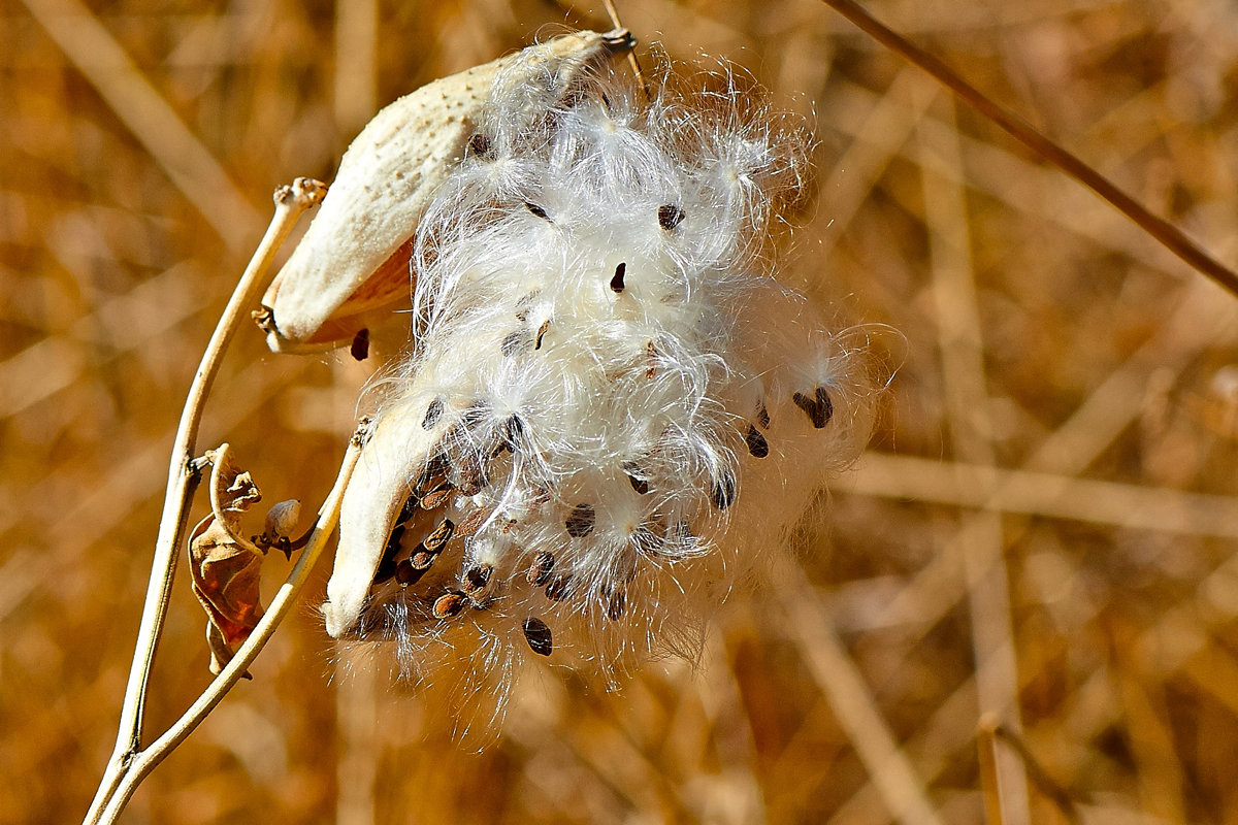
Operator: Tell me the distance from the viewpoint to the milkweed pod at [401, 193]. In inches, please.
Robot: 9
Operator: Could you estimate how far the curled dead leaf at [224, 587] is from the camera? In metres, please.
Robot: 0.23
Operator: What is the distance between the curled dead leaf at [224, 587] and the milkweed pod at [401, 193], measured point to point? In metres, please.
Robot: 0.08
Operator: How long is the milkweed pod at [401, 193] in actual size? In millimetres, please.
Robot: 87
